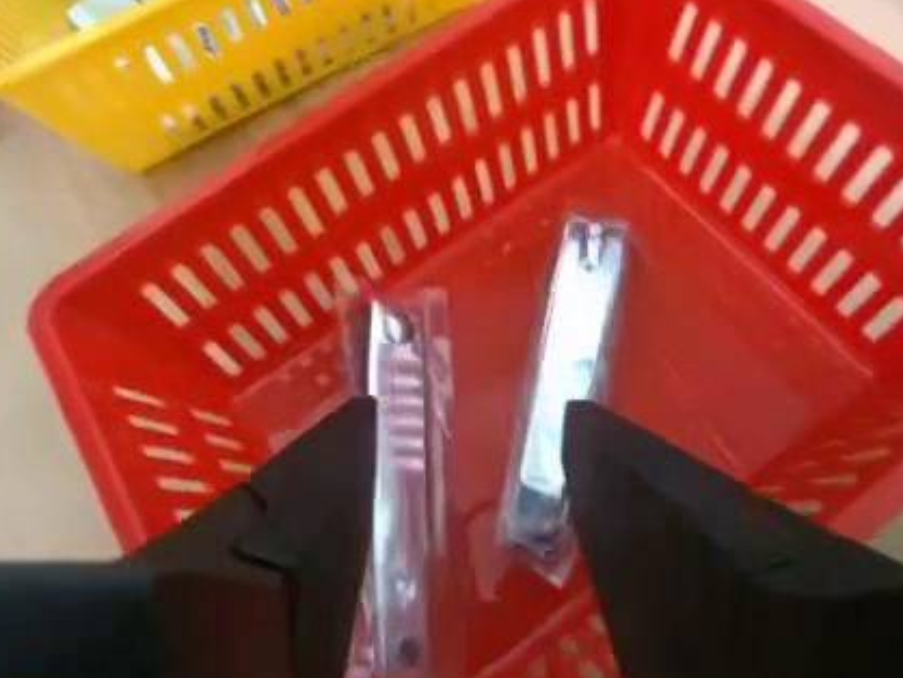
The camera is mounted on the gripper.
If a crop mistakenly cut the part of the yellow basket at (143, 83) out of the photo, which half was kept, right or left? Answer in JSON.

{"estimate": "right"}

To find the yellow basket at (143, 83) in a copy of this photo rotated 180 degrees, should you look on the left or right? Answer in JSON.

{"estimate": "right"}

